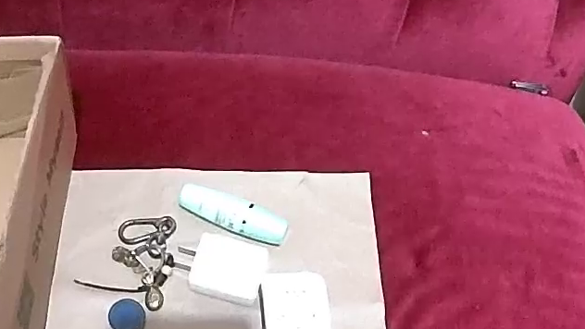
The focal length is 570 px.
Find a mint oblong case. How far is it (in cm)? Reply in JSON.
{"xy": [233, 213], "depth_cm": 43.8}
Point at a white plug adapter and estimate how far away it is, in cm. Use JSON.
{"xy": [224, 269], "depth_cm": 40.9}
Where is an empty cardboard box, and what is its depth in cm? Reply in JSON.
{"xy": [30, 253], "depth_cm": 34.9}
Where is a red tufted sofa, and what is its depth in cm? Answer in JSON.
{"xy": [502, 235], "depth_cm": 47.0}
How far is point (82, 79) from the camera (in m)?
0.549
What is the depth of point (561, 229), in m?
0.478
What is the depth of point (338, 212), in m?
0.466
